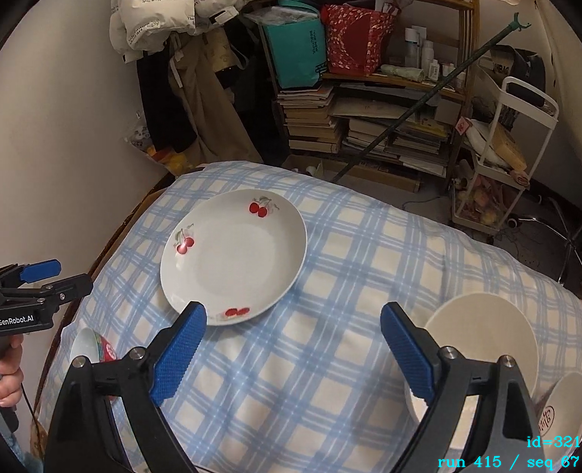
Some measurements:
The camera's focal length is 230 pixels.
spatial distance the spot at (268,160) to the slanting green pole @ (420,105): 655 millimetres
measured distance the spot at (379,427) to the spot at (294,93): 890 millimetres
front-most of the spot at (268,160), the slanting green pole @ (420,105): the slanting green pole @ (420,105)
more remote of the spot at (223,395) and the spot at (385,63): the spot at (385,63)
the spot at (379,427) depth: 147 millimetres
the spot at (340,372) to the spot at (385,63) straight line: 864 millimetres
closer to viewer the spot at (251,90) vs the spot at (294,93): the spot at (294,93)
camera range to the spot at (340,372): 181 millimetres
